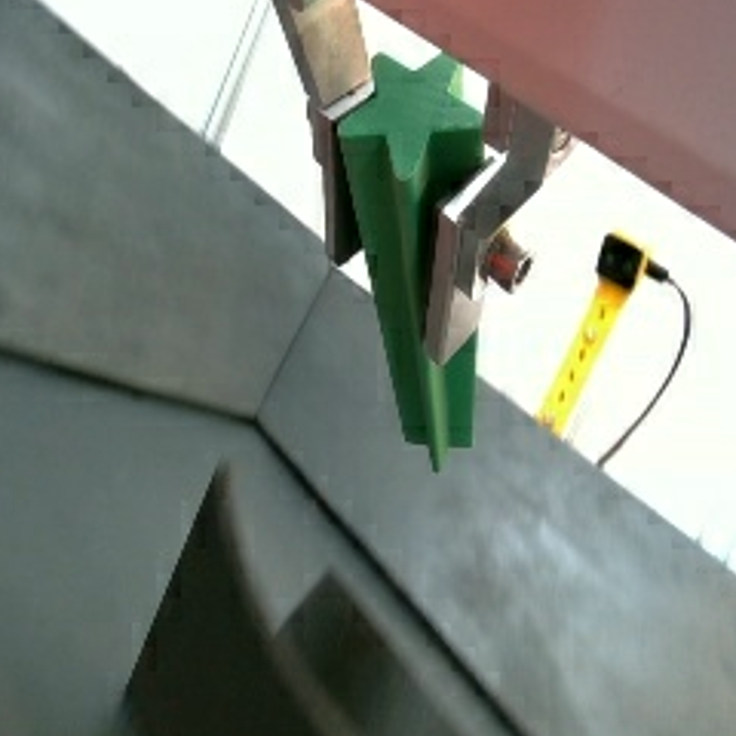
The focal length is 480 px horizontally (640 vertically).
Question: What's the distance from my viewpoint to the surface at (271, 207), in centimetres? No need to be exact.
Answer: About 54 centimetres

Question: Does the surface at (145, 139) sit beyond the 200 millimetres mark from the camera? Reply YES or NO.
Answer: YES

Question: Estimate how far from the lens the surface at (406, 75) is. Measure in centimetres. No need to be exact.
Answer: About 14 centimetres

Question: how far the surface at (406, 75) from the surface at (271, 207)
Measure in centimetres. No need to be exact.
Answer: About 43 centimetres

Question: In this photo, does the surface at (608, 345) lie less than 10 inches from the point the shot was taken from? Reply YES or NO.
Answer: NO

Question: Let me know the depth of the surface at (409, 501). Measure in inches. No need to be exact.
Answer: About 16 inches

